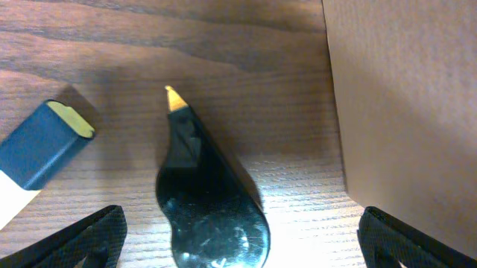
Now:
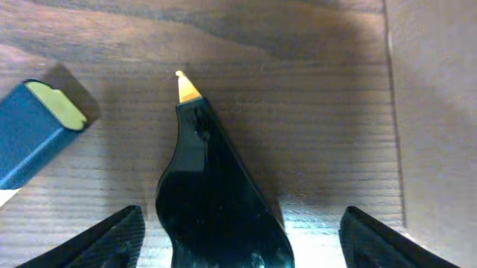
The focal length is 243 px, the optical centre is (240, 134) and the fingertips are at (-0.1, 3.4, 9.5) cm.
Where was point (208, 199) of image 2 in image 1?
[198, 187]
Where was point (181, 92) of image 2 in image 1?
[171, 103]
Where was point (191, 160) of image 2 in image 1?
[182, 158]
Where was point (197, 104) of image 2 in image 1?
[184, 112]
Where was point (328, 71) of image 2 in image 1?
[287, 79]
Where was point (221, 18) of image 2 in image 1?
[199, 43]
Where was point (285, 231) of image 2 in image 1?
[263, 211]
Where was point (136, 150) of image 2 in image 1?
[136, 152]
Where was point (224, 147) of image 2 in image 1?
[208, 146]
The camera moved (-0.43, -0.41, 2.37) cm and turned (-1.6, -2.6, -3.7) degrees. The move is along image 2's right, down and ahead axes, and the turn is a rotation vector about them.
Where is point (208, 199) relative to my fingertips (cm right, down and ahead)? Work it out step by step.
Same point in image 1: (198, 187)
Lens distortion: small
With the camera's turn undone = (198, 187) rotated by (1.6, 2.6, 3.7) degrees = (206, 177)
Shift in y = 177 − 199 = -22 px
Pixels from centre = 177 − 134 = 43 px
Depth = (focal length × move down − pixels from centre × move ahead) / shift = (243 × (-0.41) − 43 × 2.37) / (-22) = (-99.63 − 101.91) / (-22) = -201.54 / (-22) = 9.2 cm
Right of the camera = (x − centre x) × depth / focal length = (208 − 240) × 9.2 / 243 = -1.2 cm
Down from the camera = (y − centre y) × depth / focal length = (199 − 134) × 9.2 / 243 = 2.5 cm
Offset = (right, down, depth) − fingertips = (-1.2, 2.5, 9.2) − (-0.1, 3.4, 9.5) = (-1.1, -0.9, -0.3) cm
Between the fingers? yes
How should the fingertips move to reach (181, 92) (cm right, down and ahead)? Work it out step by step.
Same point in image 1: (171, 103)
Lens distortion: small
With the camera's turn undone = (171, 103) rotated by (1.6, 2.6, 3.7) degrees = (185, 92)
Shift in x = 185 − 181 = 4 px, too small to triangulate
Estimated depth ≈ 8.9 cm
Right of the camera = (x − centre x) × depth / focal length = (181 − 240) × 8.9 / 243 = -2.2 cm
Down from the camera = (y − centre y) × depth / focal length = (92 − 134) × 8.9 / 243 = -1.5 cm
Offset = (right, down, depth) − fingertips = (-2.2, -1.5, 8.9) − (-0.1, 3.4, 9.5) = (-2.1, -4.9, -0.6) cm
Between the fingers? no
